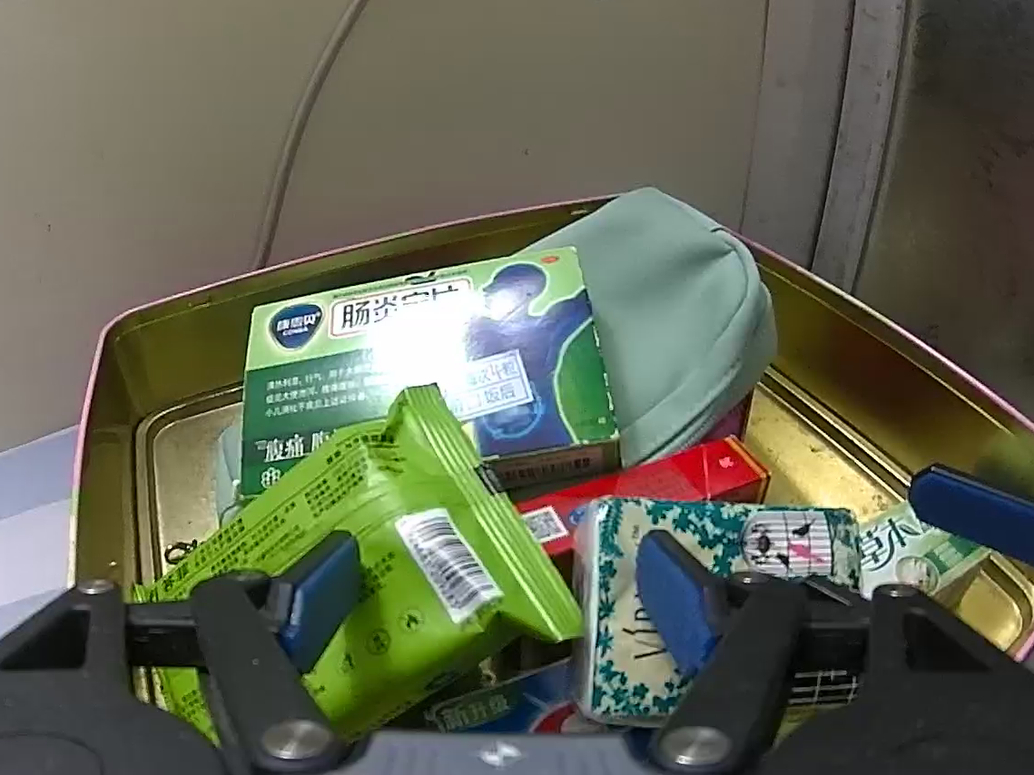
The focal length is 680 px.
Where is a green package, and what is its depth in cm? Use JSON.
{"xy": [458, 580], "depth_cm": 15.4}
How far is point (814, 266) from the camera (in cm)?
52.0
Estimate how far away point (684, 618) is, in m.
0.112
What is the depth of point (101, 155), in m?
0.272
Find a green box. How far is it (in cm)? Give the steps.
Position in the image: (504, 334)
Edge pixels: (243, 412), (602, 357)
Size in the image = sqrt((602 - 243)^2 + (412 - 357)^2) = 363 px
Actual size ≈ 12.1 cm
Distance from the camera = focal length * actual size / size in the image = 680 * 12.1 / 363 = 22.7 cm
